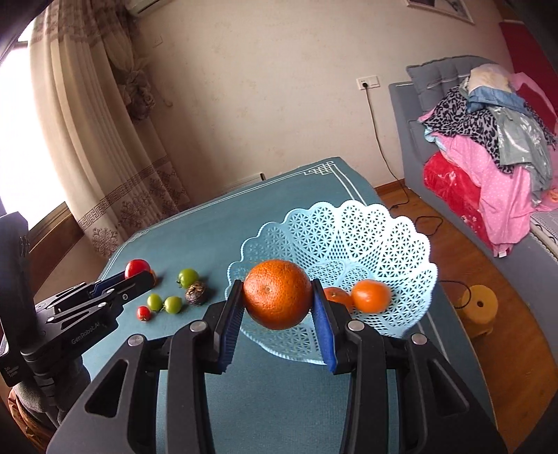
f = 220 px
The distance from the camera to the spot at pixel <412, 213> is 1.319 m.
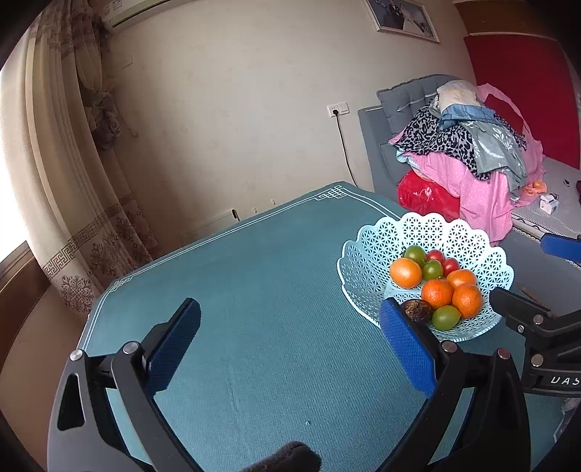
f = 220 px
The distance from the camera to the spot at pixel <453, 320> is 0.168 m.
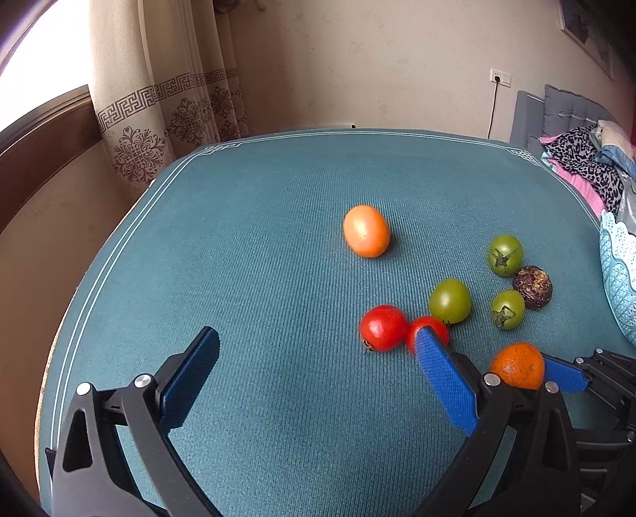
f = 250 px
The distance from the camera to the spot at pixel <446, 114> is 1.102 m.
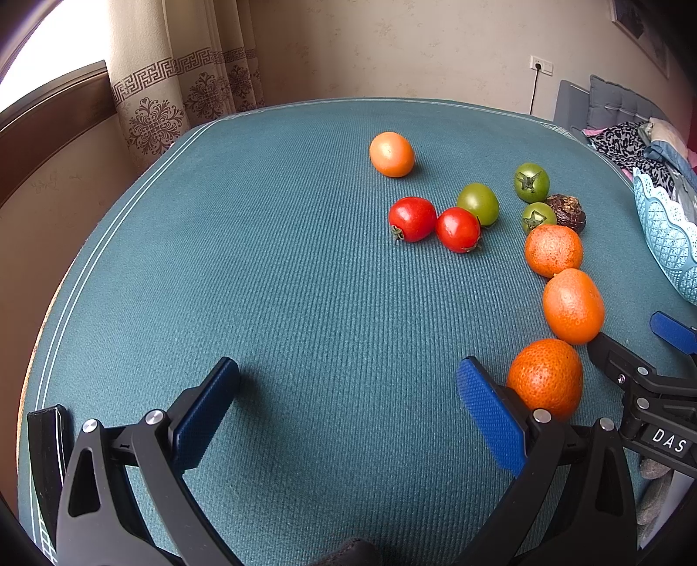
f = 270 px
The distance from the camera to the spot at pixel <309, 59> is 0.951 m.
